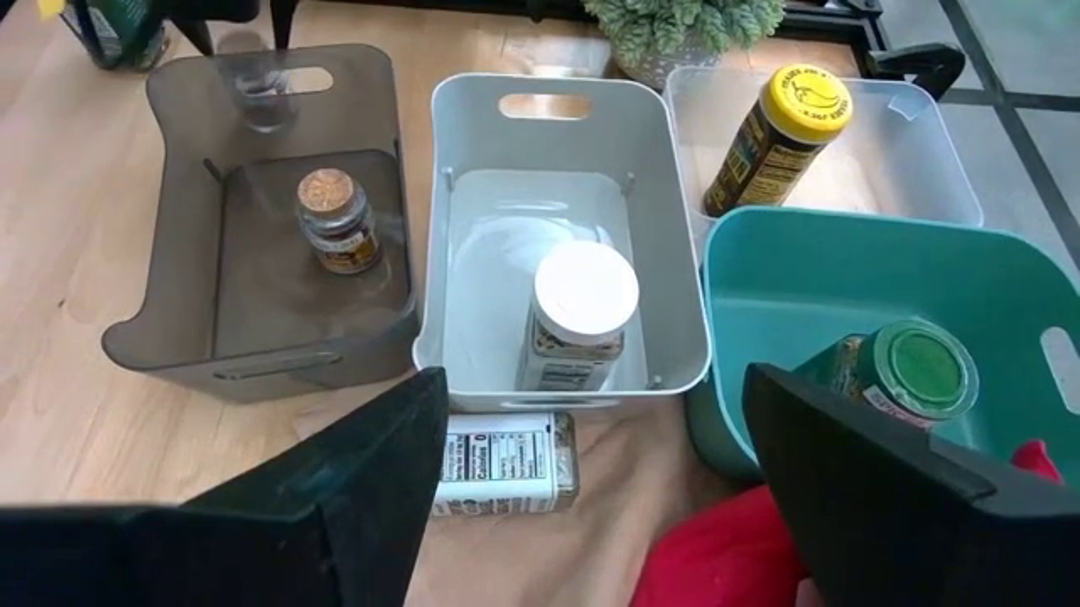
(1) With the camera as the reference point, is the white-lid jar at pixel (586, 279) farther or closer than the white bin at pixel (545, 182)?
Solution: Closer
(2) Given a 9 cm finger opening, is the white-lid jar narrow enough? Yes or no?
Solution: Yes
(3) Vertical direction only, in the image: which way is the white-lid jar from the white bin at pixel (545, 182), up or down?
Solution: Down
